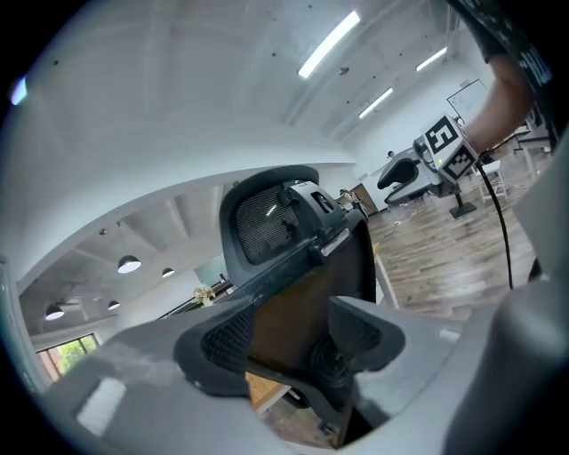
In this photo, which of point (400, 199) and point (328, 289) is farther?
point (328, 289)

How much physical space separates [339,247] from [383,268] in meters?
0.700

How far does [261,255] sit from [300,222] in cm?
9.2

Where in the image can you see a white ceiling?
(176, 104)

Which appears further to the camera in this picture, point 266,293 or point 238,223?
point 238,223

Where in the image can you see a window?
(67, 355)

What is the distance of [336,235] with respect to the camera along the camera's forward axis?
0.231 m

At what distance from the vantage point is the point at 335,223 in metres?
0.217

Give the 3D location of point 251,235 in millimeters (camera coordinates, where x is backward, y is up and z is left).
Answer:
(-240, -11, 65)

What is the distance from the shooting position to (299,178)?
0.277 metres

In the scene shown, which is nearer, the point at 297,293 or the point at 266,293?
the point at 266,293

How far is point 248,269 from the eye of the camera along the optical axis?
8.65 inches

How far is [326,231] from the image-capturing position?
203mm

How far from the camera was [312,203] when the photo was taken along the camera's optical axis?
0.691 ft

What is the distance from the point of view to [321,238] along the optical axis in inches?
8.32

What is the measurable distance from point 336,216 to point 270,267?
13.9 cm

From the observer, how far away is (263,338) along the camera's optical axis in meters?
0.190

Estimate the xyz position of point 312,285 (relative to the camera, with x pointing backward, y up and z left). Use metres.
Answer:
(-0.267, -0.119, -0.055)

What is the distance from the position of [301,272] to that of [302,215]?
9.6cm
